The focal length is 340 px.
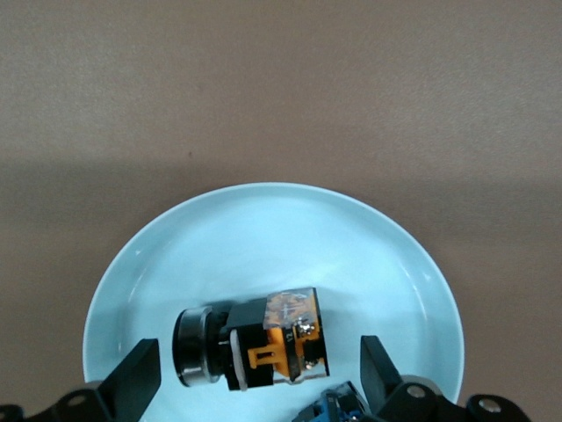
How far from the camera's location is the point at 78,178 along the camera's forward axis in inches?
6.66

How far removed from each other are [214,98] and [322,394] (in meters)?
0.16

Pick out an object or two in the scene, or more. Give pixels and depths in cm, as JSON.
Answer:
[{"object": "orange switch", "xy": [265, 350], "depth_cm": 14.4}, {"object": "light blue plate", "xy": [263, 228], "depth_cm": 17.0}]

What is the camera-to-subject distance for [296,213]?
0.17m

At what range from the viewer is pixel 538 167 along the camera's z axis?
0.17 meters

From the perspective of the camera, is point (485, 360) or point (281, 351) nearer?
point (281, 351)

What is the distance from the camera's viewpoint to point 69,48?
0.518 ft

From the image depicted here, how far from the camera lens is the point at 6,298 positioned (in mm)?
181

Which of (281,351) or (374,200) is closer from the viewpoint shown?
(281,351)

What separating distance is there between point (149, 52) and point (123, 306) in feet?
0.41

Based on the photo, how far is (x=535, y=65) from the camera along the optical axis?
0.16 m

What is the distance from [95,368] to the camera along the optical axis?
0.17 m

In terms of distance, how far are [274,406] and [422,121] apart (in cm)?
17.0

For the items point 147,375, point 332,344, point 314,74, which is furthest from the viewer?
point 332,344

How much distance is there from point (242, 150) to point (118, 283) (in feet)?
0.29

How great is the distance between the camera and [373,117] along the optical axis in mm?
164

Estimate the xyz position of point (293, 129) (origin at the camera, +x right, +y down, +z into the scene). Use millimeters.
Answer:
(5, -41, 165)

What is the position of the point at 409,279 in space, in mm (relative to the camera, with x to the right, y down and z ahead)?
(64, 33, 173)
